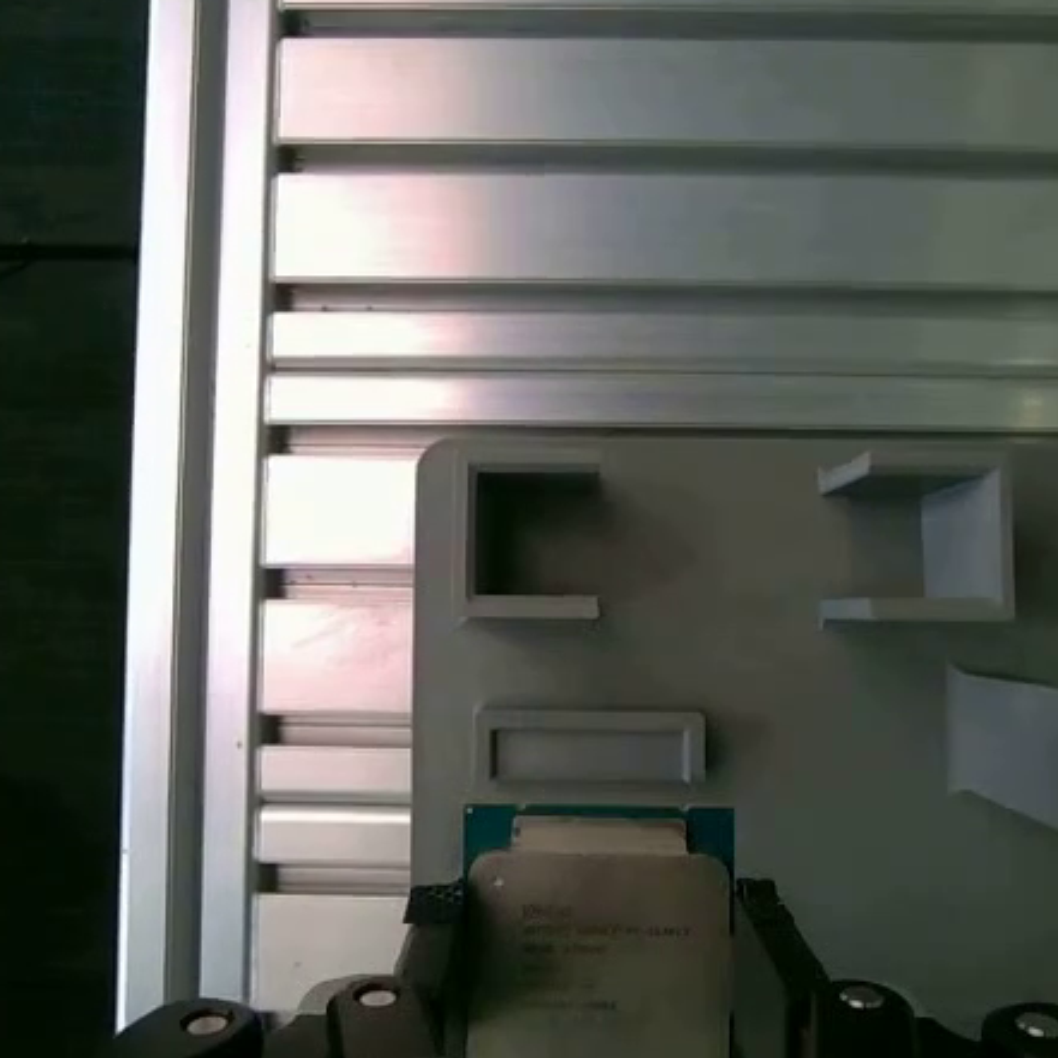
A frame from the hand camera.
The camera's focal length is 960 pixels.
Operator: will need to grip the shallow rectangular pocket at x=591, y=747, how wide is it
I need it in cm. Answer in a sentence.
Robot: The real-world width of the shallow rectangular pocket at x=591, y=747 is close to 1.8cm.
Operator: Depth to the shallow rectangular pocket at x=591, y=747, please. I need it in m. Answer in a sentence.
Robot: In this image, the depth of the shallow rectangular pocket at x=591, y=747 is roughly 0.242m.
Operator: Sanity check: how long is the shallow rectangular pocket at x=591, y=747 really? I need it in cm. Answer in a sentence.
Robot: The estimated length of the shallow rectangular pocket at x=591, y=747 is 5.6cm.
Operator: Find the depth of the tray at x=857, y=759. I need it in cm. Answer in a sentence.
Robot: The tray at x=857, y=759 has a depth from the camera of 24.9cm.
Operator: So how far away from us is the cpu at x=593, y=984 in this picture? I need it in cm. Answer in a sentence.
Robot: The cpu at x=593, y=984 is at a depth of 15.0cm.
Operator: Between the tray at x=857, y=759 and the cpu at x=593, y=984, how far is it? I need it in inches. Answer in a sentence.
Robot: The distance of the cpu at x=593, y=984 from the tray at x=857, y=759 is about 4.9in.
